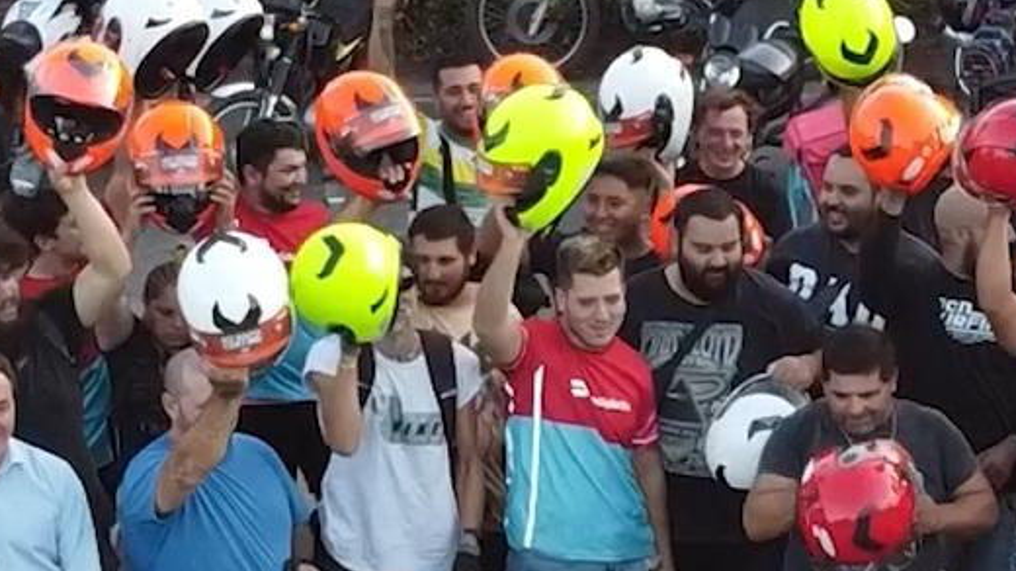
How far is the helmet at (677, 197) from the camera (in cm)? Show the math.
Opposite edges: (648, 228), (768, 239)
Real size ≈ 30.3 cm
Size in the image = √((768 − 648)² + (239 − 228)²) = 121 px
Focal length ≈ 2530 px
Distance = focal length × real size / size in the image = 2530 × 30.3 / 121 = 633.5 cm
